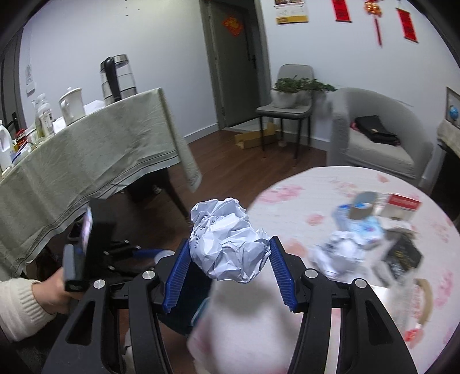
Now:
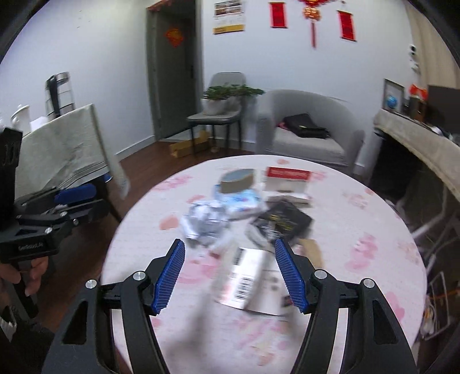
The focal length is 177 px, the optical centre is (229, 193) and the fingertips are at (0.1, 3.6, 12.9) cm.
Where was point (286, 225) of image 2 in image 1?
[408, 264]
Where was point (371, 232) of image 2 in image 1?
[450, 268]
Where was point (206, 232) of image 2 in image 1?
[346, 271]
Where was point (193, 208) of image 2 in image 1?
[336, 242]
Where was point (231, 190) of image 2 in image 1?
[359, 217]
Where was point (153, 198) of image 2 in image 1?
[264, 213]
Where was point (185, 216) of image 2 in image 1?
[321, 248]
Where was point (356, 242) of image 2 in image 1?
[441, 278]
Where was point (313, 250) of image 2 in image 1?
[427, 291]
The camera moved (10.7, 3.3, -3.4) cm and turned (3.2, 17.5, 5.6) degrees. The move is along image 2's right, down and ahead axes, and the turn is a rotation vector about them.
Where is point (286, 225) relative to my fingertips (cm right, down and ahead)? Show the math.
Match in image 1: (408, 264)
Lens distortion: too large to triangulate
Depth ≈ 20.0 cm
Right of the camera ≈ 6.8 cm
Down from the camera ≈ 3.8 cm
From the fingertips = (right, down, depth) − fingertips = (6.8, 3.8, 20.0) − (0.1, 3.6, 12.9) = (6.7, 0.2, 7.1) cm
If I closed now, would that point be between the fingertips? no
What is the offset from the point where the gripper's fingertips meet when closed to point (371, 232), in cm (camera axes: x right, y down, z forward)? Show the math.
Match in image 1: (450, 268)
Lens distortion: too large to triangulate
Depth ≈ 20.1 cm
Right of the camera ≈ 21.9 cm
Down from the camera ≈ 5.9 cm
From the fingertips = (right, down, depth) − fingertips = (21.9, 5.9, 20.1) − (0.1, 3.6, 12.9) = (21.8, 2.3, 7.2) cm
If I closed now, would that point be between the fingertips? no
